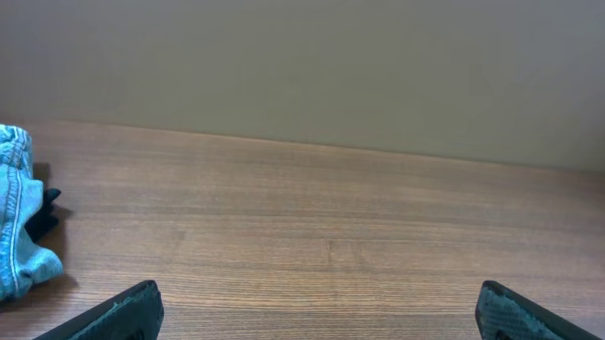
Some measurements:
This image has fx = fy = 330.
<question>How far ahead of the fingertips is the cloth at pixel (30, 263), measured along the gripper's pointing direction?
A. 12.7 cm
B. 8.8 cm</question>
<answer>A. 12.7 cm</answer>
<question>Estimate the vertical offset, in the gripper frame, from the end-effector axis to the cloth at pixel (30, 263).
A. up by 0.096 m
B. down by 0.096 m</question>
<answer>B. down by 0.096 m</answer>
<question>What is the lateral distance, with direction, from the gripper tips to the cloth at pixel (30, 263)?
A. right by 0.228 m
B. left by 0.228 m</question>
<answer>B. left by 0.228 m</answer>
